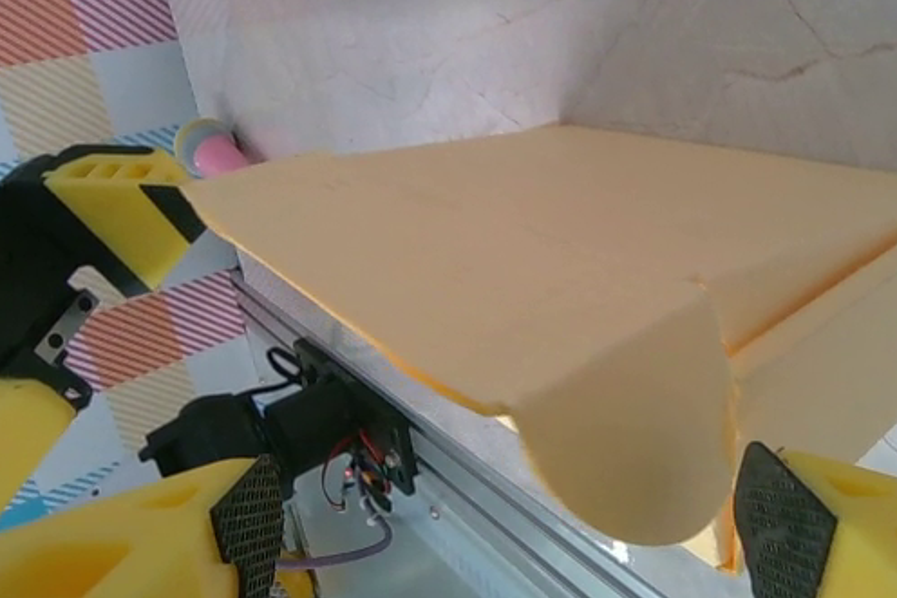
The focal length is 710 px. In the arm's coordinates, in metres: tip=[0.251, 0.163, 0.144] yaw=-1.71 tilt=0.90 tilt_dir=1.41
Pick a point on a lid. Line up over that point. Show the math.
Lid: pixel (559, 259)
Going straight down, the gripper lands at: (583, 445)
Offset right in the image ≈ -0.032 m
Offset up in the image ≈ 0.009 m
Image right, in the arm's axes = (cos(yaw), sin(yaw)) = (cos(-1.71), sin(-1.71)) = (-0.139, -0.990)
Image up, in the arm's axes = (-sin(yaw), cos(yaw)) = (0.990, -0.139)
Move = offset right * image right + offset up * image up = -0.032 * (-0.139, -0.990) + 0.009 * (0.990, -0.139) = (0.013, 0.030) m
Goal = tip + move = (0.251, 0.163) + (0.013, 0.030) = (0.264, 0.193) m
Length of the move = sqrt(0.013^2 + 0.030^2) = 0.033 m
Lined up before the move (within 0.02 m)? 0.033 >= 0.02, so no
